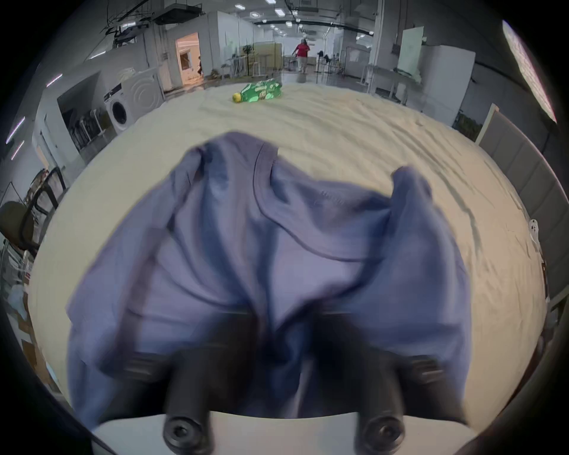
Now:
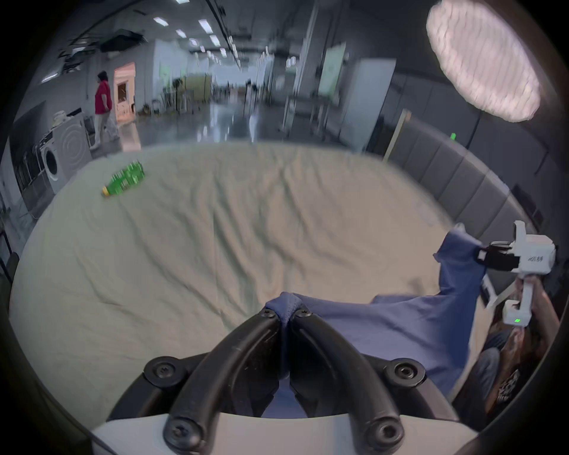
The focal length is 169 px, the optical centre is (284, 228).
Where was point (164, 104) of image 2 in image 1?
[234, 70]
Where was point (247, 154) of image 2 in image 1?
[370, 107]
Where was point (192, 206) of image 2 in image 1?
[355, 129]
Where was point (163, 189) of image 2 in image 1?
[310, 112]
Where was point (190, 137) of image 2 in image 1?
hidden
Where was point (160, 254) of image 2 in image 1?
[348, 155]
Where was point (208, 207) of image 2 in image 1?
[371, 134]
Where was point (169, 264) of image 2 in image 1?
[364, 165]
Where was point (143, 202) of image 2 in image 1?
[294, 116]
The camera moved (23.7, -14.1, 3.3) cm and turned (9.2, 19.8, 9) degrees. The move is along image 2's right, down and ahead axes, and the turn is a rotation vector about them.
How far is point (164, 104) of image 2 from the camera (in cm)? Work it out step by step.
In image 1: (234, 70)
Lens distortion: too large to triangulate
Depth by eye ≈ 348.6 cm
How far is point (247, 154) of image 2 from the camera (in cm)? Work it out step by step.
In image 1: (370, 107)
Lens distortion: too large to triangulate
Depth by eye ≈ 68.5 cm
